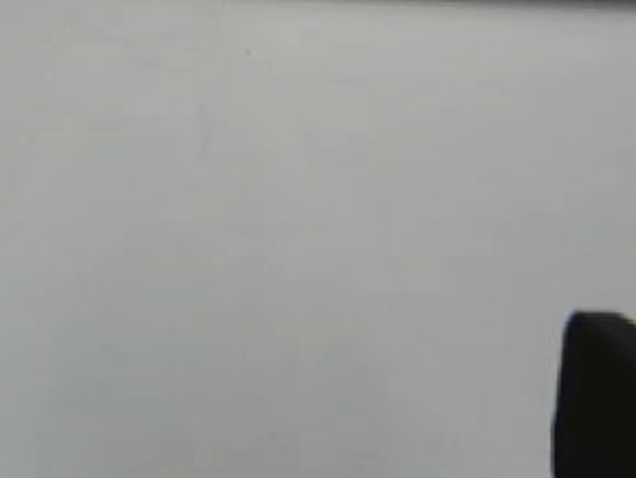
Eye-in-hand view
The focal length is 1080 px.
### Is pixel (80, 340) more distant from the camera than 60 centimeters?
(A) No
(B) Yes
A

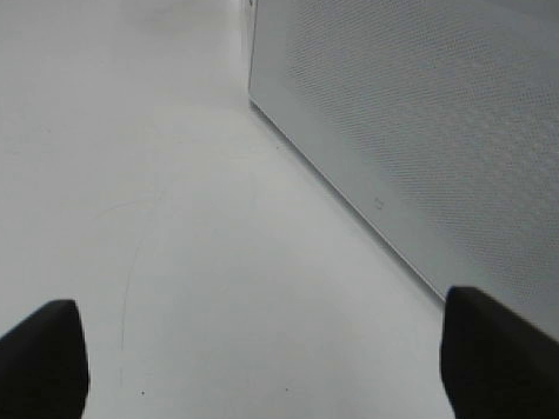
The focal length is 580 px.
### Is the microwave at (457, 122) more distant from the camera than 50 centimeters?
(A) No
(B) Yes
A

